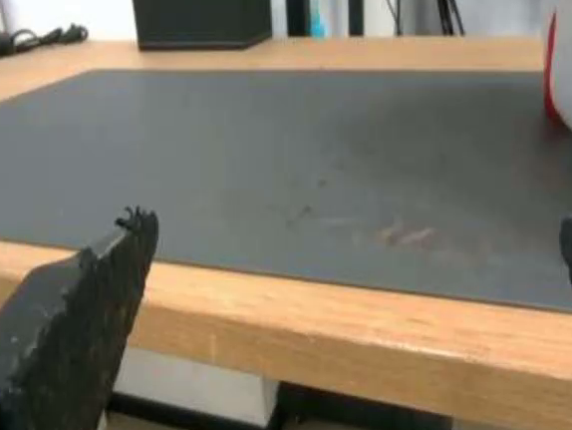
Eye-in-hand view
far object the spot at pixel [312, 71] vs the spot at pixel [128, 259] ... The spot at pixel [312, 71].
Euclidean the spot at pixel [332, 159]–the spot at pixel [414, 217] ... 3.9 inches.
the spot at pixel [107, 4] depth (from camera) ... 39.8 inches.
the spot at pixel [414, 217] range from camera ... 11.1 inches.
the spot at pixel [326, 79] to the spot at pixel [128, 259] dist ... 19.2 inches.
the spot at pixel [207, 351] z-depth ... 9.6 inches.
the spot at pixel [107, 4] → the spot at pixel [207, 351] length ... 35.8 inches.
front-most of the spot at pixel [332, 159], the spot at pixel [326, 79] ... The spot at pixel [332, 159].
